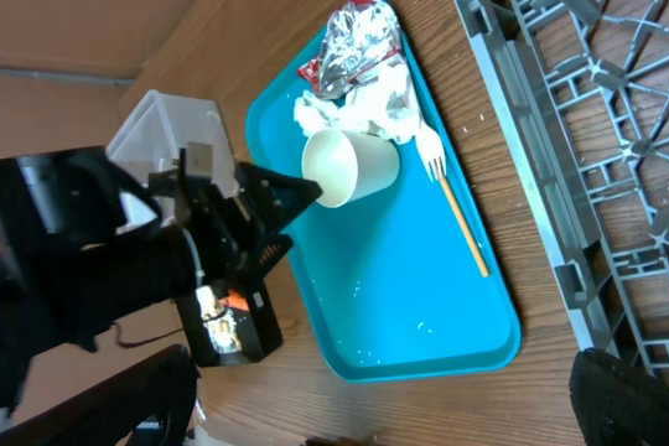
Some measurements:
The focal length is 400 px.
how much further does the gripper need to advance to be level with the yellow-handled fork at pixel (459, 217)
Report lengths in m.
0.293 m
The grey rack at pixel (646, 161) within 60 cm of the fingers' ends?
Yes
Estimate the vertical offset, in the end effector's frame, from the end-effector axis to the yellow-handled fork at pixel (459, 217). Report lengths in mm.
Down: 91 mm
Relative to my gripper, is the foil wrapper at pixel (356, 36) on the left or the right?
Left
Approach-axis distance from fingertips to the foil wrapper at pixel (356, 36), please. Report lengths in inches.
14.5 in
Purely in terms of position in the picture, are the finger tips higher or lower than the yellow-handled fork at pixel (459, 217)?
Lower
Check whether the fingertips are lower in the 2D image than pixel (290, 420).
No
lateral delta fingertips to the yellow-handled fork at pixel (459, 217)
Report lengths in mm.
Right: 73 mm
